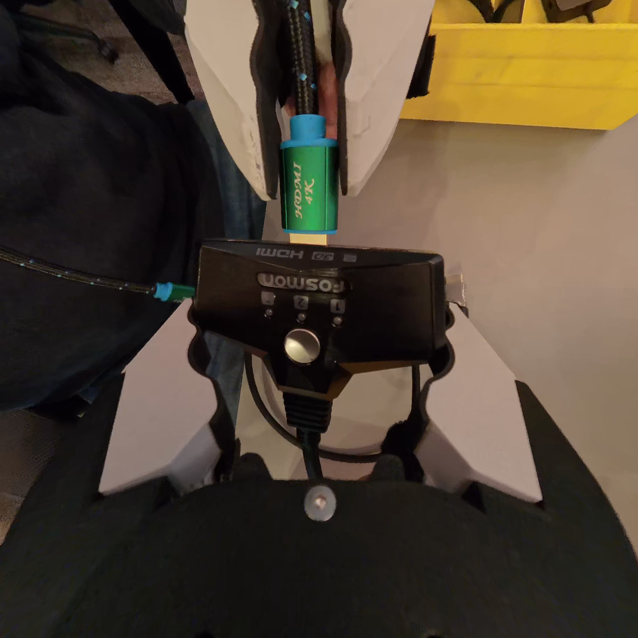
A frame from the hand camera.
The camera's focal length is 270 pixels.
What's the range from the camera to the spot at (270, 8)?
3.2 inches
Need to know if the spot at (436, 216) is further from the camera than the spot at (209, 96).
yes
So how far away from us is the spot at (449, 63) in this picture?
8.8 inches
